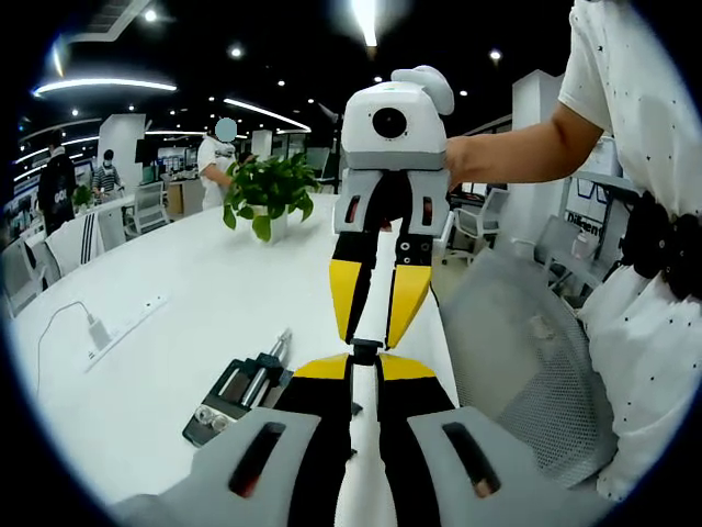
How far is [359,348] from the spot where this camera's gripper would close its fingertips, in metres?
0.01

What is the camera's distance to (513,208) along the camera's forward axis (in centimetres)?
212.5

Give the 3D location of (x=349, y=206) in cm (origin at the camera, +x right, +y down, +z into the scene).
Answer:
(-0.7, -3.6, 16.7)

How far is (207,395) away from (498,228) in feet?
9.03

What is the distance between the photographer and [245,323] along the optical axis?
1.210ft

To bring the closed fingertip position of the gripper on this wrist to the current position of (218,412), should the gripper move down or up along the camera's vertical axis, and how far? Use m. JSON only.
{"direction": "down", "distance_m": 0.099}

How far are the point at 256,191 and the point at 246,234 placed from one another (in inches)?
9.06

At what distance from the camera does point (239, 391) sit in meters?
0.21

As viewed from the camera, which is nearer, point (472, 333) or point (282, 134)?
point (472, 333)

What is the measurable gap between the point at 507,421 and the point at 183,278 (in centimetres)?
70.6

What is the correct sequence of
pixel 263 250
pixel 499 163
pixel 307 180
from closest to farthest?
pixel 499 163 < pixel 263 250 < pixel 307 180

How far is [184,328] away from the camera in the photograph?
0.32 metres

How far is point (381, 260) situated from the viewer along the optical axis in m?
0.69

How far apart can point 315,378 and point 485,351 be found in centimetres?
30.7

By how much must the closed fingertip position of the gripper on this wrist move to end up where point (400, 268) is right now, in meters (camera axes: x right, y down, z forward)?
(0.020, -0.051, 0.017)

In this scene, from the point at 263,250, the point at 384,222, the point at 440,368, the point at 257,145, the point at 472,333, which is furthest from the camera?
the point at 257,145

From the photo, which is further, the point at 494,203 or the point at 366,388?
the point at 494,203

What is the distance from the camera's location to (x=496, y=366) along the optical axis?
257 millimetres

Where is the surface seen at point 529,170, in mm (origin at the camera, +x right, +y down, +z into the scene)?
(220, -111, 227)

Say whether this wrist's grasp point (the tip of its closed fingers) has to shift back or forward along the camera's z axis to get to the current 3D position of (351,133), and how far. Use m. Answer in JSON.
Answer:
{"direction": "forward", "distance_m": 0.032}

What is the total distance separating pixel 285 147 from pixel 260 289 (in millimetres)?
6010

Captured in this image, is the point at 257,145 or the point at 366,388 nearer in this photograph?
the point at 366,388

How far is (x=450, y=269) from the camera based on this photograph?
2391 mm

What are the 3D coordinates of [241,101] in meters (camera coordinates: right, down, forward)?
(-2.848, -3.745, 4.179)

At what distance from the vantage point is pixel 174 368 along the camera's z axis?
234 mm

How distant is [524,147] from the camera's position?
215 mm

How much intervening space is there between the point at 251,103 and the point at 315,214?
17.617 feet
